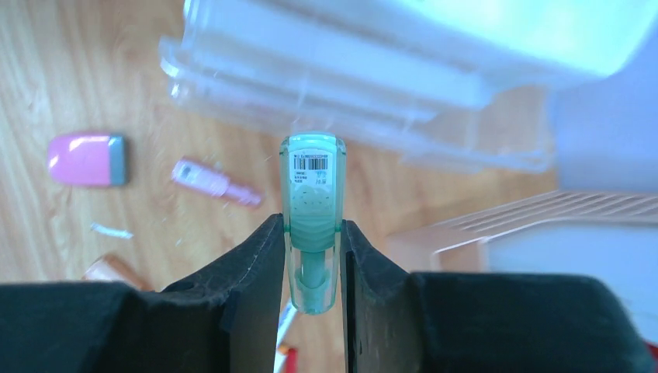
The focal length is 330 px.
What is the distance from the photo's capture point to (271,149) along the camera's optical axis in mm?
344

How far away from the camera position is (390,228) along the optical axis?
1.319 ft

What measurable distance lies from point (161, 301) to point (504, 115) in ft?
1.71

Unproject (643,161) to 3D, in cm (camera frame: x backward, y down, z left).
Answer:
(-41.9, -3.0, -40.4)

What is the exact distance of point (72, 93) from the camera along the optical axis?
27.8 cm

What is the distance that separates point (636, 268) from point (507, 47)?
0.23 meters

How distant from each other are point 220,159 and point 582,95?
49.4cm

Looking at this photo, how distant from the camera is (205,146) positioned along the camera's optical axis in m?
0.32

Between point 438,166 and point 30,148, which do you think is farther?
point 438,166

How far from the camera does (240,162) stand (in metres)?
0.33

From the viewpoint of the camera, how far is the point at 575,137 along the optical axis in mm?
484

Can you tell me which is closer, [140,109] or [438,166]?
[140,109]

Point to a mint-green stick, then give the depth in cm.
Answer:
[313,179], 13.0 cm

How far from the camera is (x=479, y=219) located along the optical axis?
0.42 m

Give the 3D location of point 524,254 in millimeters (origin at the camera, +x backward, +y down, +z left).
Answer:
(-332, 70, -200)

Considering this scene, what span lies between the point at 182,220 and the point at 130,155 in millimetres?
73

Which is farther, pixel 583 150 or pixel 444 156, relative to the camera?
pixel 583 150

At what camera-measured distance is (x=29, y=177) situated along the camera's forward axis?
268 mm
